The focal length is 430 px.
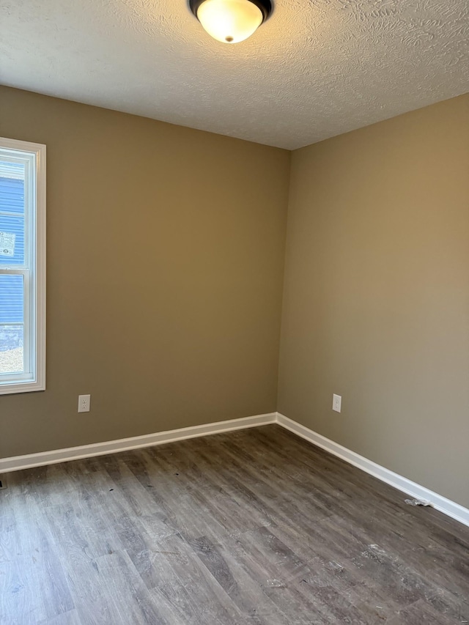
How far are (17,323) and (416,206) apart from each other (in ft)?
8.78

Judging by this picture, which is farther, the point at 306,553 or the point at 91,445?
the point at 91,445

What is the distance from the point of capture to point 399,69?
2.14m

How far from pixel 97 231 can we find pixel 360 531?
8.07 feet

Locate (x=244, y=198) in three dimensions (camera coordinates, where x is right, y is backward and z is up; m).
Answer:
(0.08, -3.56, 0.94)

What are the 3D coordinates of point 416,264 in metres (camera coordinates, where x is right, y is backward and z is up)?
(1.14, -2.71, 0.30)

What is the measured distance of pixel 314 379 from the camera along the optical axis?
354 cm

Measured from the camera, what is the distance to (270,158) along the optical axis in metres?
3.65

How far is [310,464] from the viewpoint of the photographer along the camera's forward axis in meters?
3.14

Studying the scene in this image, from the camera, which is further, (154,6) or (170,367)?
(170,367)

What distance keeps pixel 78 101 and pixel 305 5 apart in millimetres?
1722

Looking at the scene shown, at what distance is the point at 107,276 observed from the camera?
119 inches

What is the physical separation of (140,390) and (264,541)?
1461 millimetres

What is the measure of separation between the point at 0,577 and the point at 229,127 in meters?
2.99

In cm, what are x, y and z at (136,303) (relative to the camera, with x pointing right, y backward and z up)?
(-71, -316, 6)

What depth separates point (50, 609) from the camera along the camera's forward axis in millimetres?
1724

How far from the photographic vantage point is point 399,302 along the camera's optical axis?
2824 millimetres

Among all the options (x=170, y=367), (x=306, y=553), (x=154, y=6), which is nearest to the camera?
(x=154, y=6)

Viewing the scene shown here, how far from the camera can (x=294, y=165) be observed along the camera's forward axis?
3.73m

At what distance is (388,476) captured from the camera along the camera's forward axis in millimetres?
2908

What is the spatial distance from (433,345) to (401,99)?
1.46 metres

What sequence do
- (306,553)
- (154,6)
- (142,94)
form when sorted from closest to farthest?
1. (154,6)
2. (306,553)
3. (142,94)

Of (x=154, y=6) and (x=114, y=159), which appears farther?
(x=114, y=159)
